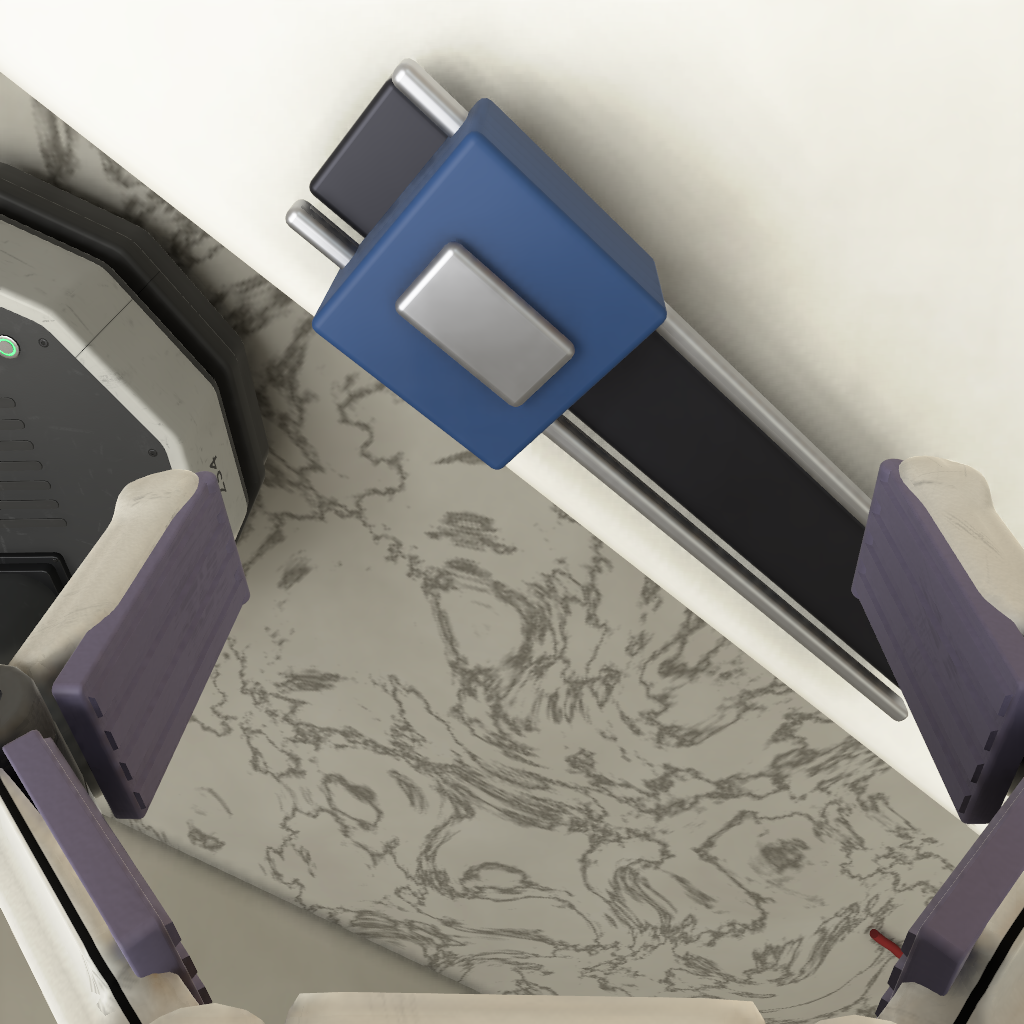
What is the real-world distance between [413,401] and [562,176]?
5.4cm

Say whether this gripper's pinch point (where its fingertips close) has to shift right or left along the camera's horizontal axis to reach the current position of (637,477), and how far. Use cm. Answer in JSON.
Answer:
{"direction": "right", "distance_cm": 2.7}

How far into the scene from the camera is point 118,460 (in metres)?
0.81

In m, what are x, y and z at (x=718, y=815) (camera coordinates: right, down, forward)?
(0.352, 0.518, 1.507)

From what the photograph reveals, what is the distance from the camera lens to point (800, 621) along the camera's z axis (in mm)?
242

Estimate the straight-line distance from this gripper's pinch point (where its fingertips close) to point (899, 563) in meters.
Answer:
0.05

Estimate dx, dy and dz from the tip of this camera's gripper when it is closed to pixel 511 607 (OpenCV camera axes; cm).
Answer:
(-0.5, 13.2, 110.6)

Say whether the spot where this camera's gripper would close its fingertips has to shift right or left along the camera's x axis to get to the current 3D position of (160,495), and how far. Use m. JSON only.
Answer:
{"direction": "left", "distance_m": 0.054}

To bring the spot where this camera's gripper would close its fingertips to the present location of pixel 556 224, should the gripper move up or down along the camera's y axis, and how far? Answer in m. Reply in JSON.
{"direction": "up", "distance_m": 0.054}

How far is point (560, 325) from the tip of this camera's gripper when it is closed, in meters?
0.05

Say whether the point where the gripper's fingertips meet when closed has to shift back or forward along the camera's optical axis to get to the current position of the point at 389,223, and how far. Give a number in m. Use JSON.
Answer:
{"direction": "forward", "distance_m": 0.028}

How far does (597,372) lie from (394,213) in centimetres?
5.0

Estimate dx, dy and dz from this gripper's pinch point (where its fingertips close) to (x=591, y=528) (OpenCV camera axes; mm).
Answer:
(18, 2, 122)

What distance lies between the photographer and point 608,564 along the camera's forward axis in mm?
1189

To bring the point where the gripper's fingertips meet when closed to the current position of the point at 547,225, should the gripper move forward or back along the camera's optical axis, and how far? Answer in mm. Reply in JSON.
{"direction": "forward", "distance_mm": 22}

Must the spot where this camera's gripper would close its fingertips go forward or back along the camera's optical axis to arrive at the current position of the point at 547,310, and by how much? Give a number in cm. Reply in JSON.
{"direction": "forward", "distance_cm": 3.1}

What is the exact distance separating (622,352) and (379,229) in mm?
54

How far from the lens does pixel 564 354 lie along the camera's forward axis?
0.552ft

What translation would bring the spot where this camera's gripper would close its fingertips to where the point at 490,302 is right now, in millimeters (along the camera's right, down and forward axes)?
(-9, -41, 26)

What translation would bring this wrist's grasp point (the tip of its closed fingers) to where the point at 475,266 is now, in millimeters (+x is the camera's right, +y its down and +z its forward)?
(-11, -47, 23)
